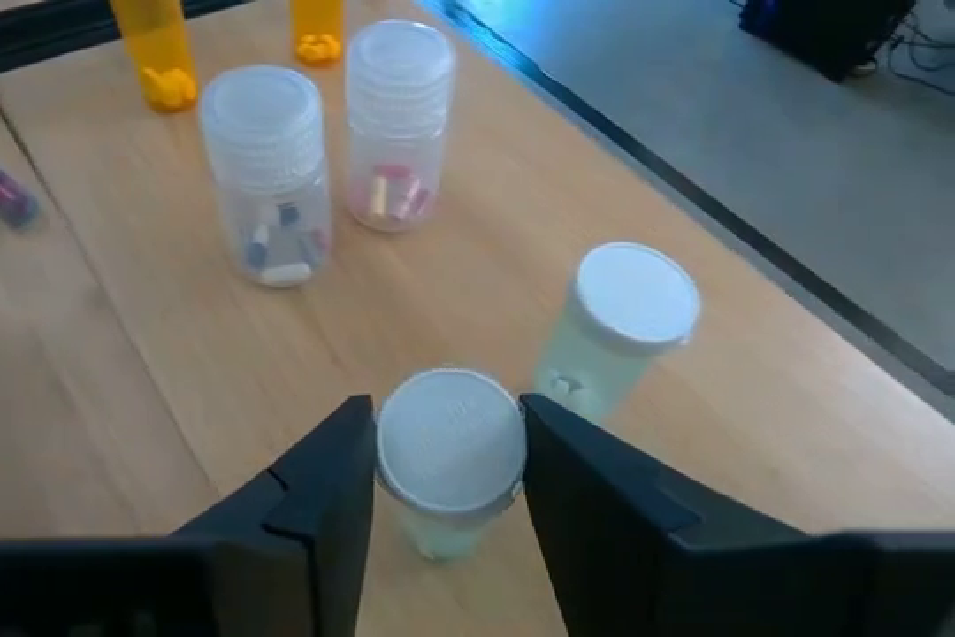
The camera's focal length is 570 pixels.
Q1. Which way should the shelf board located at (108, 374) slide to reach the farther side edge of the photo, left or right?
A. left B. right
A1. B

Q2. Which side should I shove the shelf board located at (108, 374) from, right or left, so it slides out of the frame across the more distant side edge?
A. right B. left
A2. B

